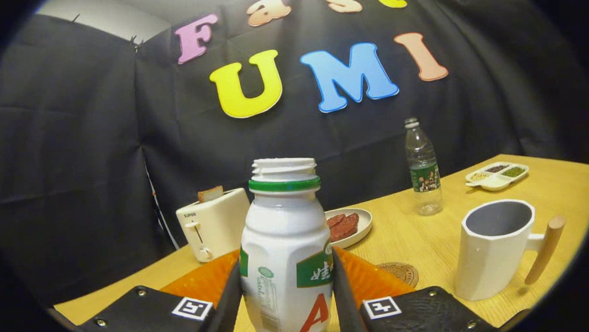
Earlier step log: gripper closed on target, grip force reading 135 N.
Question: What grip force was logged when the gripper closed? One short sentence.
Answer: The logged grip force was 135 N.

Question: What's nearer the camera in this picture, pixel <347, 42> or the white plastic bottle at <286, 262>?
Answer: white plastic bottle at <286, 262>

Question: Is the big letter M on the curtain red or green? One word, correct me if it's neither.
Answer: Blue

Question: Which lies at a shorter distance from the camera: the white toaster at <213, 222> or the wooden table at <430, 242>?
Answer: wooden table

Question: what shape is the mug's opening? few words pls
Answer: Round, with a faceted body below

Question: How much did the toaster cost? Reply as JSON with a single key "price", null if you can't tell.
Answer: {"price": null}

